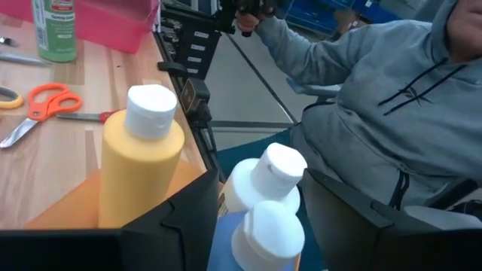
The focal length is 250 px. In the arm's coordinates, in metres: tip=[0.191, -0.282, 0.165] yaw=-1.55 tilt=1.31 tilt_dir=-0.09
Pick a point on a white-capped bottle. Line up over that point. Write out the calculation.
White-capped bottle: at (265, 235)
Going straight down, the gripper lands at: (237, 222)
Offset right in the picture ≈ 0.004 m
Offset up in the picture ≈ -0.020 m
Picture right, in the arm's axes = (cos(yaw), sin(yaw)) = (cos(-1.55), sin(-1.55)) = (0.021, -1.000)
Picture up, in the arm's axes = (-sin(yaw), cos(yaw)) = (1.000, 0.021)
Move = offset right · picture right + offset up · picture up = 0.004 · (0.021, -1.000) + (-0.020) · (1.000, 0.021) = (-0.020, -0.004) m
Target = tip + move = (0.191, -0.282) + (-0.020, -0.004) = (0.171, -0.286) m
Distance to move = √((-0.020)² + (-0.004)²) = 0.02040 m
Already lined up (within 0.02 m)? 0.02040 ≥ 0.02, so no
